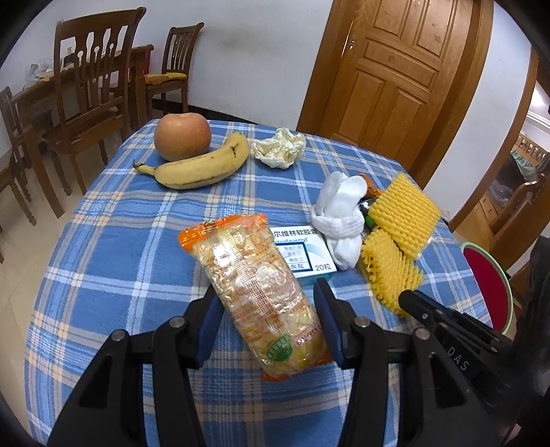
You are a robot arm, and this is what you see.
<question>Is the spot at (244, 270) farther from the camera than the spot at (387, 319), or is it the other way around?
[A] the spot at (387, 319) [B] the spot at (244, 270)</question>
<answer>A</answer>
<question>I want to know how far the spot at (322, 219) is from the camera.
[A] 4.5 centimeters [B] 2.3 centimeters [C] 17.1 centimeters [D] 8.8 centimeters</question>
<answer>C</answer>
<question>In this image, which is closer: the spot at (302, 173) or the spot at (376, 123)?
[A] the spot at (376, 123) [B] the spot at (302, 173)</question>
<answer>B</answer>
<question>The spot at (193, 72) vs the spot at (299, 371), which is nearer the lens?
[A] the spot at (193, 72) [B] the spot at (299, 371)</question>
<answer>B</answer>
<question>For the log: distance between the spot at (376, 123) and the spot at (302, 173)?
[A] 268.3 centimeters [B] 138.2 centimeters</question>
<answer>B</answer>
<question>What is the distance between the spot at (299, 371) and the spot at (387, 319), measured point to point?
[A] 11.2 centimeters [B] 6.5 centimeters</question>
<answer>A</answer>
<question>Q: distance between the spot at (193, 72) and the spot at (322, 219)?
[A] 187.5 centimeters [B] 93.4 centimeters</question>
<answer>A</answer>
